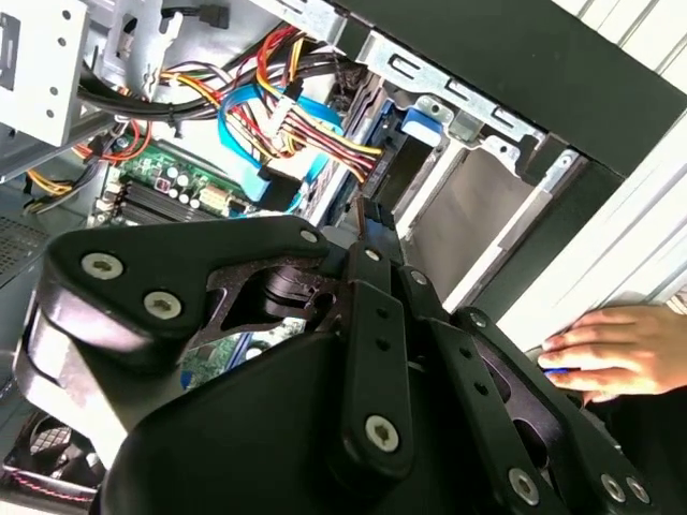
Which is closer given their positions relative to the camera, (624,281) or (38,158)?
(38,158)

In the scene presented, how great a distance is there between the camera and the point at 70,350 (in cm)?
6.7

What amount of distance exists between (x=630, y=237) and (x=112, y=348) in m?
0.44

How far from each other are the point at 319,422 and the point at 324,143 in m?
0.14

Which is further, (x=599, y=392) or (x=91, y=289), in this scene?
(x=599, y=392)

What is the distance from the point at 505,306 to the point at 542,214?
5.0 centimetres

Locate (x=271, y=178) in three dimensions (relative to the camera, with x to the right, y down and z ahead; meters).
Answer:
(-0.023, -0.025, 0.140)

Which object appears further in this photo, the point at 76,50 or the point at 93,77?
the point at 93,77

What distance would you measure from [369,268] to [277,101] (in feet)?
0.30

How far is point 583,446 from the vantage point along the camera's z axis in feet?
0.29

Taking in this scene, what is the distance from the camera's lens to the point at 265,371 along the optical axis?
0.07m

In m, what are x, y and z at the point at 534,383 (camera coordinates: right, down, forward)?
(0.047, 0.031, 0.103)

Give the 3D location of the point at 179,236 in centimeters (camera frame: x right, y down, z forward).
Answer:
(-3.3, -0.4, 8.7)

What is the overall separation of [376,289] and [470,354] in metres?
0.03

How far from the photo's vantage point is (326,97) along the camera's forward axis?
0.32 meters

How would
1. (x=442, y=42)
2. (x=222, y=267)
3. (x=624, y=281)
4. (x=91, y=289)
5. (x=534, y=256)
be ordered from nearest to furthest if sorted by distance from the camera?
(x=91, y=289), (x=222, y=267), (x=442, y=42), (x=534, y=256), (x=624, y=281)

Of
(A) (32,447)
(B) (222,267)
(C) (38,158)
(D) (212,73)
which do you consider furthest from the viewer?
(A) (32,447)

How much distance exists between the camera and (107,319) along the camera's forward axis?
64mm

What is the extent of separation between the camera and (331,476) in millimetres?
63

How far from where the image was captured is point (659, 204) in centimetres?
37.0

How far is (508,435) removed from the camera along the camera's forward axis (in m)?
0.08

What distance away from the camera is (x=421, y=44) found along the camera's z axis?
0.501 feet
